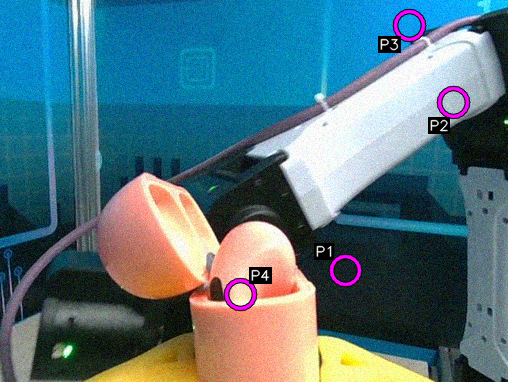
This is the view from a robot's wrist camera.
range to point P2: 11 in
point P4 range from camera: 3 in
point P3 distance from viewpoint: 27 in
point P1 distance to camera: 30 in
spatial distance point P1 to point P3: 17 in
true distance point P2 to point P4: 11 in
